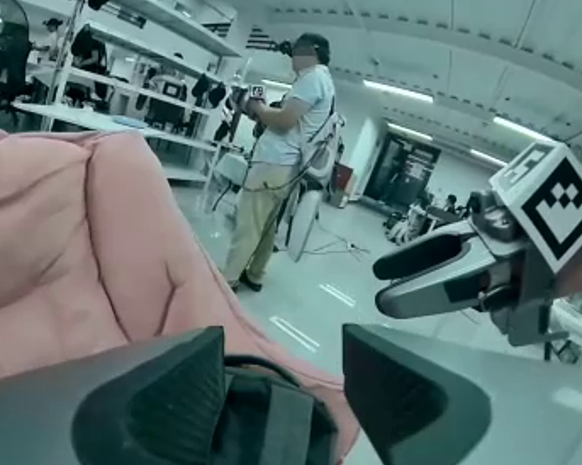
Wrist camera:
[request] What's the depth to the surface at (413, 129)? Report lengths in feet. Just the number.
[reply] 15.4
[request] What's the depth to the surface at (319, 382)? Report lengths in feet. Just the number.
[reply] 1.4
[request] What's the depth to the surface at (324, 48)? Report lengths in feet. Just the number.
[reply] 3.9
[request] What's the depth to the surface at (233, 70)? Report lengths in feet. Just the number.
[reply] 9.9
[request] What's the depth to the surface at (491, 102)? Report lengths in feet. Just the number.
[reply] 10.5
